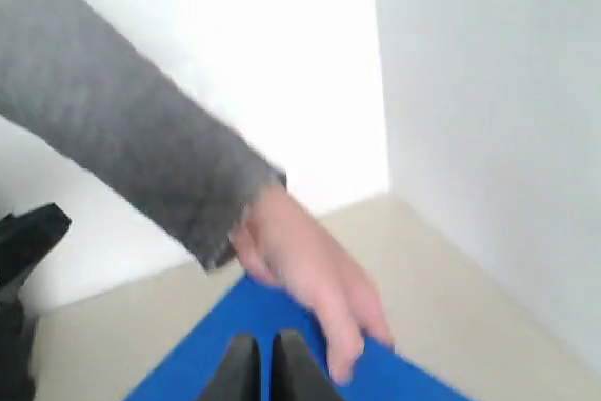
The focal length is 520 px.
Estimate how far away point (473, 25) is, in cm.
62.1
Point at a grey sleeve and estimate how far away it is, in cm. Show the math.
Position in the image: (45, 62)
Edge pixels: (61, 153), (134, 49)
Size in the image = √((134 − 61)² + (153 − 49)²) = 127 px
Actual size ≈ 9.1 cm
Distance = focal length × actual size / size in the image = 520 × 9.1 / 127 = 37.3 cm
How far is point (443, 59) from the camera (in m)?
0.702
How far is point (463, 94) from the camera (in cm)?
68.5
